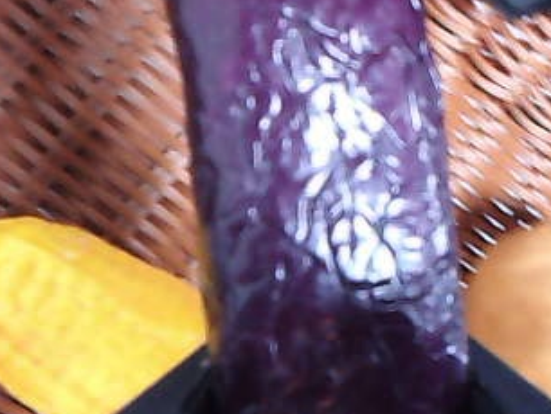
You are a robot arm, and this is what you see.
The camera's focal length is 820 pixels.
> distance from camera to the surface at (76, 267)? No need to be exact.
~0.20 metres
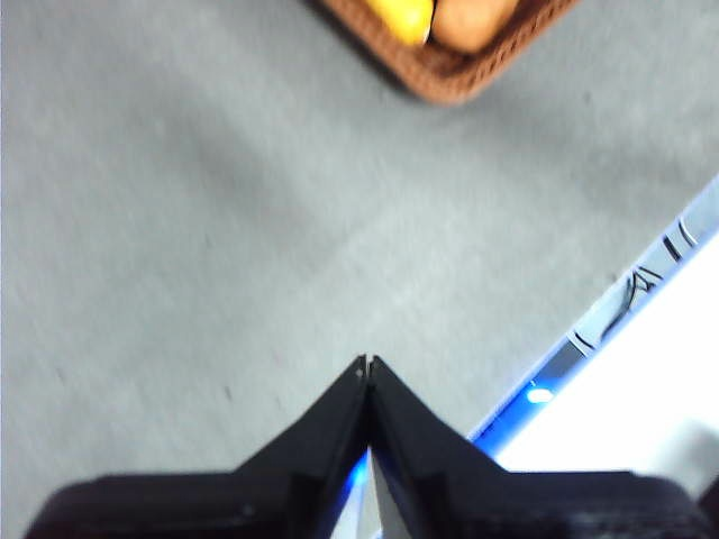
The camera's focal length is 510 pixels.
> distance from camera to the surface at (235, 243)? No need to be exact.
~0.41 metres
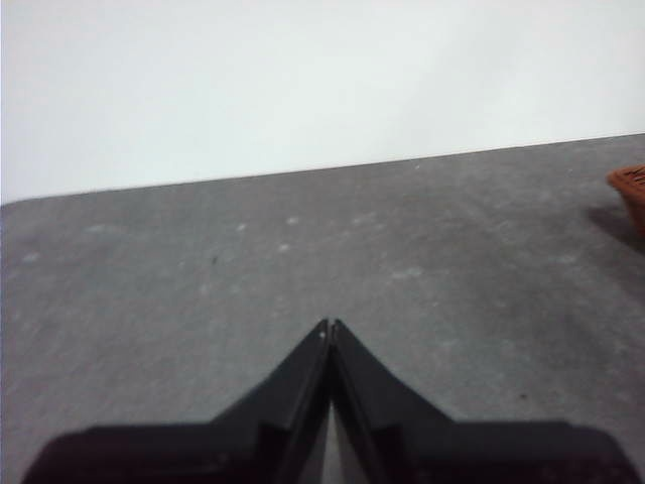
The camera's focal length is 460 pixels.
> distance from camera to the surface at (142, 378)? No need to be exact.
~0.34 metres
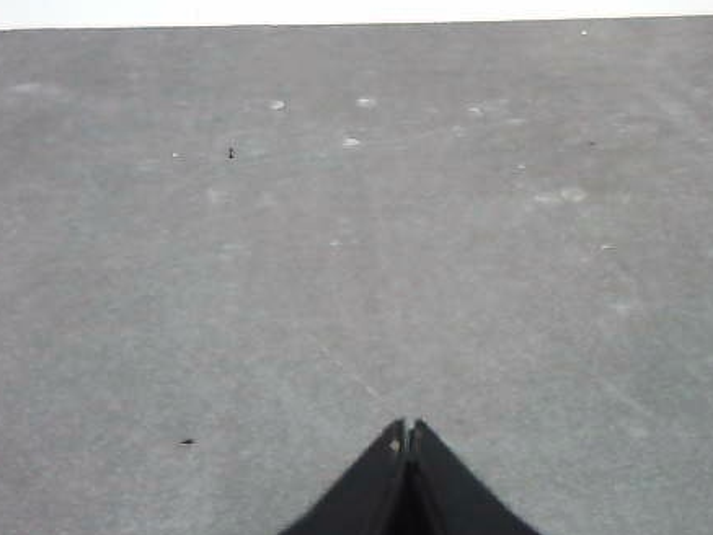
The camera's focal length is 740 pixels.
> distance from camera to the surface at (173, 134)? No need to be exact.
~0.49 metres
